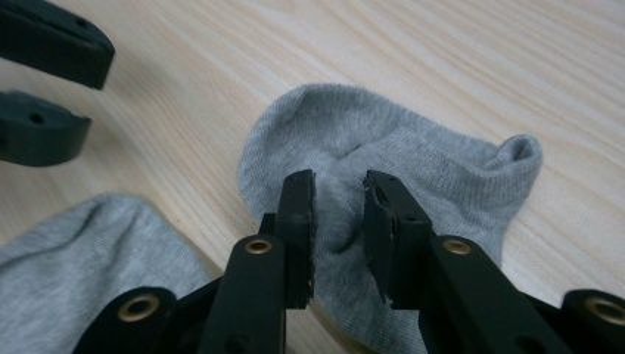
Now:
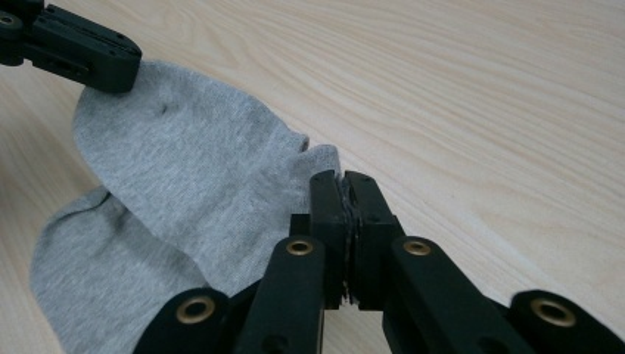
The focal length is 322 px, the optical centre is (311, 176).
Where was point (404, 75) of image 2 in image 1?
[562, 50]
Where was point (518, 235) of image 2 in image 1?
out of view
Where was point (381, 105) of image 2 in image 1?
[529, 98]
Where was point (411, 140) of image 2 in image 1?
[587, 167]
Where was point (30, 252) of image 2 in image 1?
out of view
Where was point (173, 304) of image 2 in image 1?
on the gripper
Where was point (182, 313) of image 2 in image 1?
on the gripper
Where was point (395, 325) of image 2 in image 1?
on the gripper
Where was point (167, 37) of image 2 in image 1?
out of view
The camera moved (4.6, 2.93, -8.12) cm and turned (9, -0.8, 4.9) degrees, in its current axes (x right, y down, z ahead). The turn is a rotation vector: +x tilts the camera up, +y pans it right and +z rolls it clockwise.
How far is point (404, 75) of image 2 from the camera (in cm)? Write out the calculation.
Match in image 1: (562, 50)
Lens distortion: small
With the camera's turn undone = (562, 50) rotated by (-9, 0.8, -4.9) degrees = (547, 84)
Shift in x = 547 - 404 = 143 px
Pixels from centre = 547 - 311 = 236 px
Depth = (focal length * move right - pixels from centre * move ahead) / shift = (322 * 4.6 - 236 * (-8.12)) / 143 = (1481.2 - (-1916.32)) / 143 = 3397.52 / 143 = 23.8 cm
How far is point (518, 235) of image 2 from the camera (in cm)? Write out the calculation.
Match in image 1: out of view, so can't triangulate
Depth: about 16.7 cm
